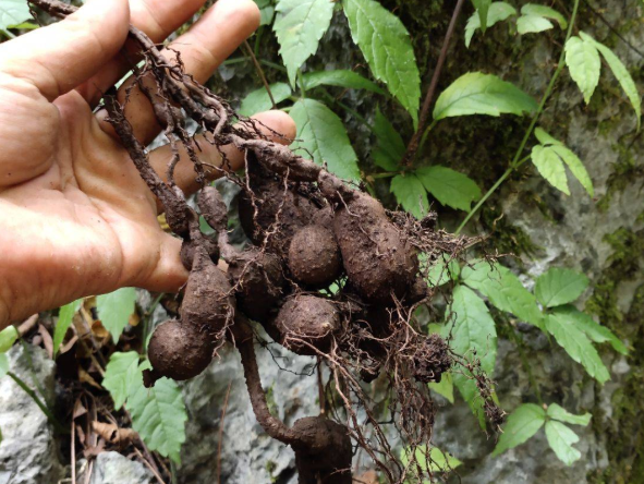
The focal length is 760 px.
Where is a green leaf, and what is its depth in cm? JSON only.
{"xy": [472, 340], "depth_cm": 45.5}
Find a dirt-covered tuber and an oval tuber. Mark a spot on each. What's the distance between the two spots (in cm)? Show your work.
Dirt-covered tuber: pixel (374, 251), depth ≈ 38.8 cm
Oval tuber: pixel (179, 350), depth ≈ 39.0 cm
Difference across the image ≈ 11.3 cm
Depth difference = 39.0 - 38.8 = 0.2 cm
Distance = sqrt(difference across the image^2 + depth difference^2) = sqrt(11.3^2 + 0.2^2) = 11.3 cm
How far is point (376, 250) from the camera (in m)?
0.388
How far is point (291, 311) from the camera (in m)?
0.394
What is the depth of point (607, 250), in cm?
58.2
